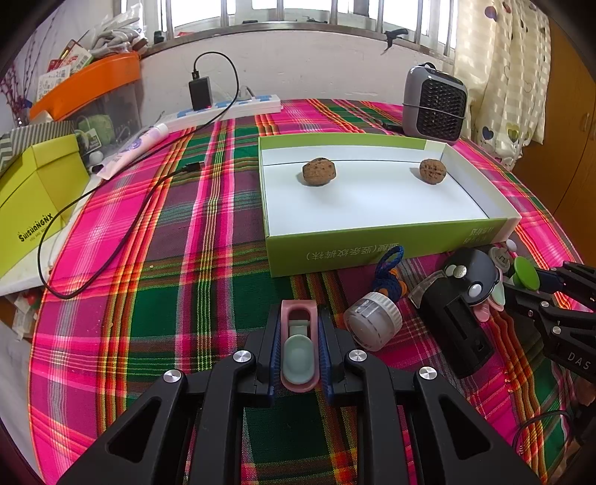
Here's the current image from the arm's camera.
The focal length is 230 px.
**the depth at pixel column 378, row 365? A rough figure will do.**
0.07 metres

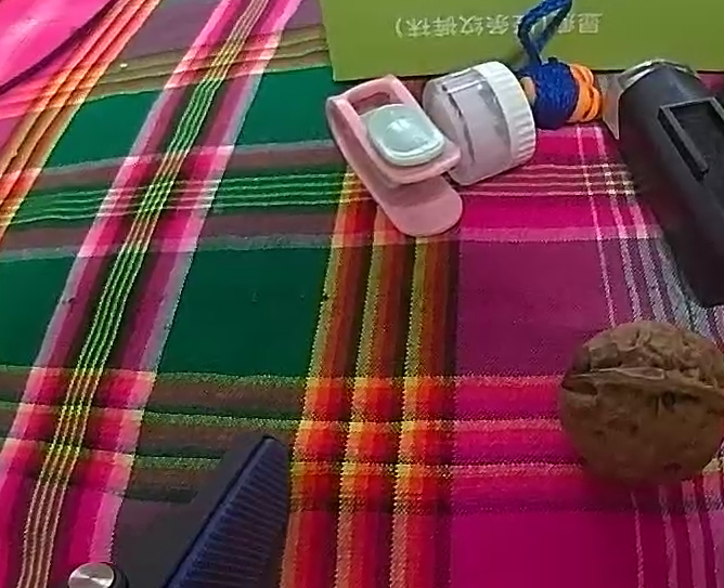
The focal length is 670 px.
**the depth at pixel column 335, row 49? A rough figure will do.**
0.19 metres

